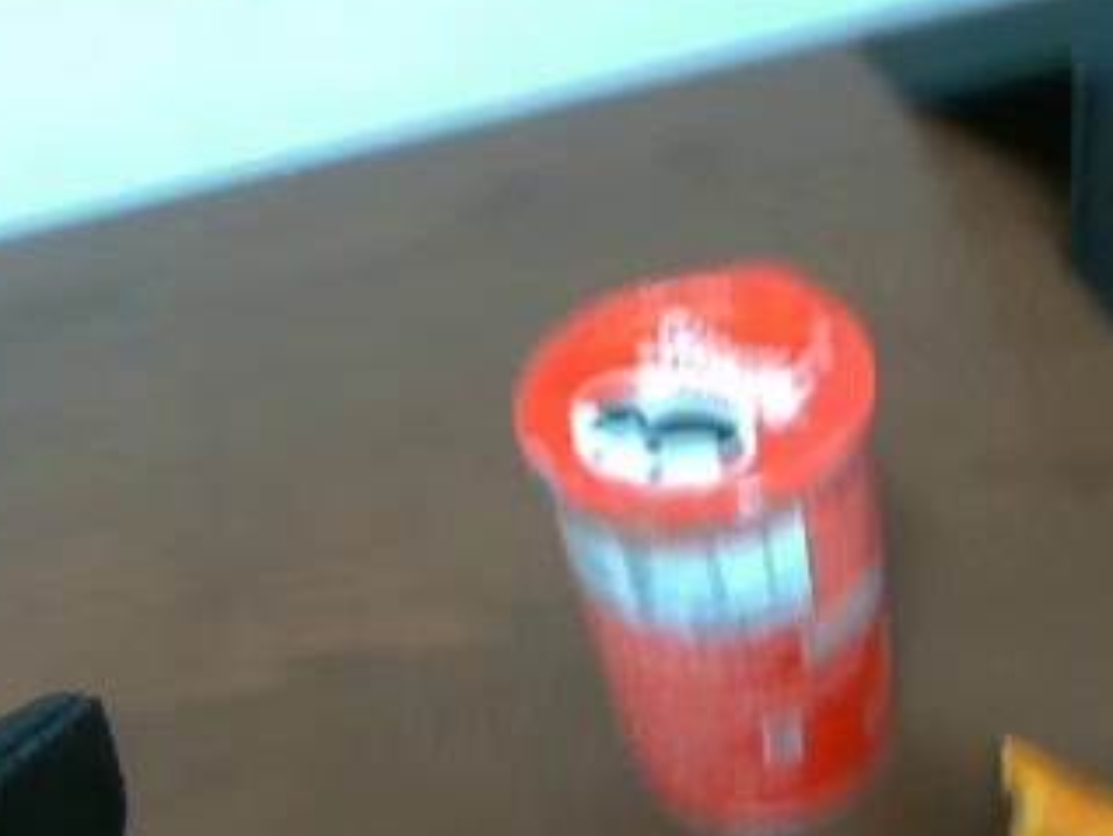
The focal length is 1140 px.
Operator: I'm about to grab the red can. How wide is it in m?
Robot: 0.059m
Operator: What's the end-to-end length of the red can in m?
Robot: 0.122m
